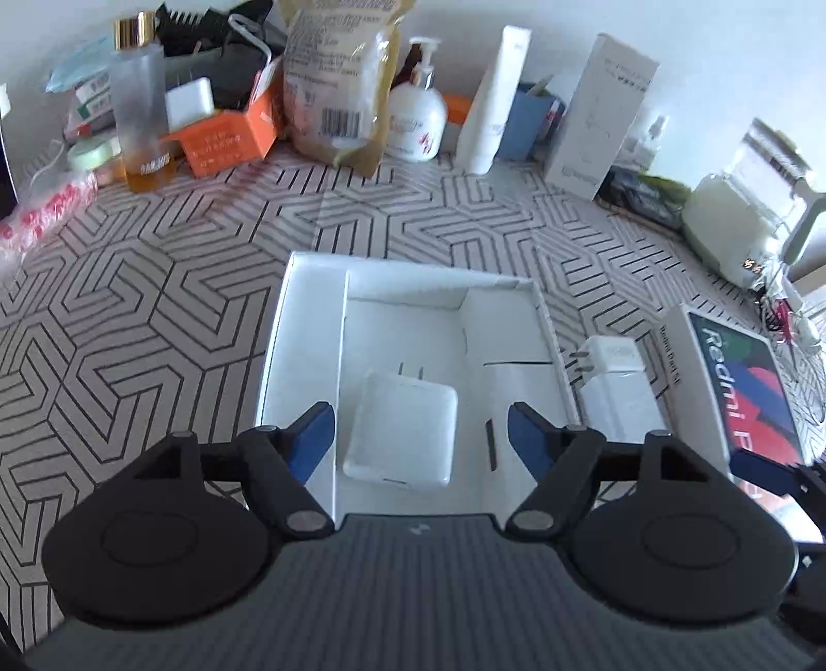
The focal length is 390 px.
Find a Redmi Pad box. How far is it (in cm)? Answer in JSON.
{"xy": [744, 387], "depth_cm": 24.3}
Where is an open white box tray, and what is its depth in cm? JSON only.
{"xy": [305, 331], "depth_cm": 20.6}
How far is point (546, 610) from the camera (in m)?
0.040
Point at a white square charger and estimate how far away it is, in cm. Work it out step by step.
Position in the image: (400, 431)
Endpoints: (353, 421), (454, 442)
Apparent span = sqrt((454 - 353)**2 + (442 - 421)**2) = 103 px
True span ~ 5.2 cm
Distance from the camera = focal length * true span / apparent span = 390 * 5.2 / 103 = 19.7 cm
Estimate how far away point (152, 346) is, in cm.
20.7
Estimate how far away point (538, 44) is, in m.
0.385
